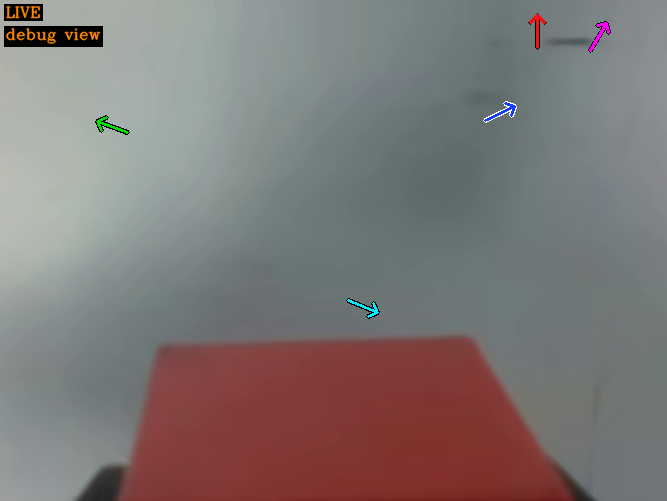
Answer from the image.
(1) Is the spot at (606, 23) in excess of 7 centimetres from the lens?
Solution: Yep.
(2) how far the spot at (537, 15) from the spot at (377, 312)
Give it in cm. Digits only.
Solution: 6.4
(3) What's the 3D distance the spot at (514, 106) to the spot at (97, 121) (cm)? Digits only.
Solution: 7.9
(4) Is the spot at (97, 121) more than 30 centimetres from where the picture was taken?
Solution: Nope.
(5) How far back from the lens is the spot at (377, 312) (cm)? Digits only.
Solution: 16.3
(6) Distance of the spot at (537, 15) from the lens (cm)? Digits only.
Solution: 15.7
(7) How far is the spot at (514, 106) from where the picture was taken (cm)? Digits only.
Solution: 16.0
